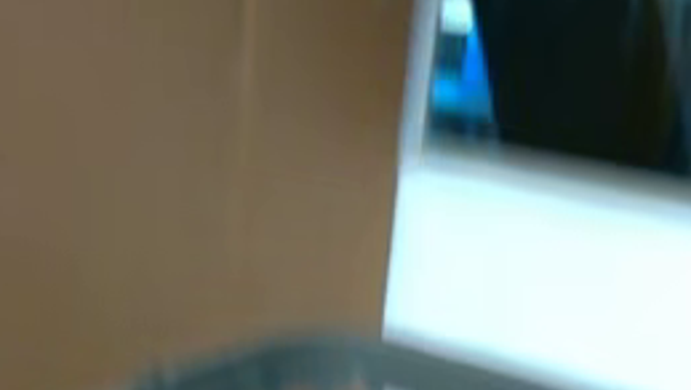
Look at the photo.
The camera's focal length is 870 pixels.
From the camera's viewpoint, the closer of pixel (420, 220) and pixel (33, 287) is pixel (33, 287).
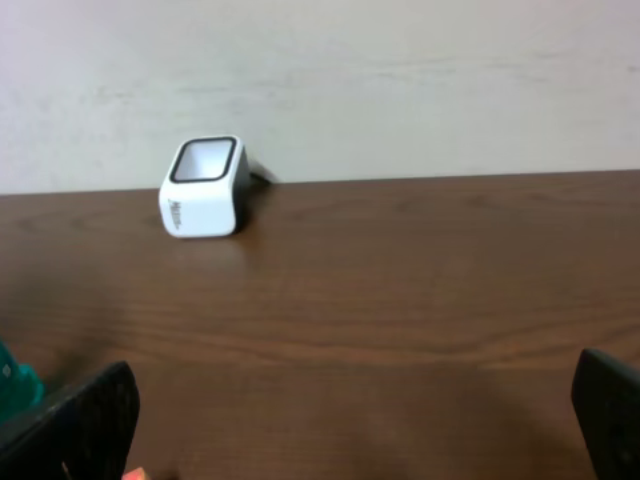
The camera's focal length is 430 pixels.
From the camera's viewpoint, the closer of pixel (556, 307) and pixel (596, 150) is pixel (556, 307).
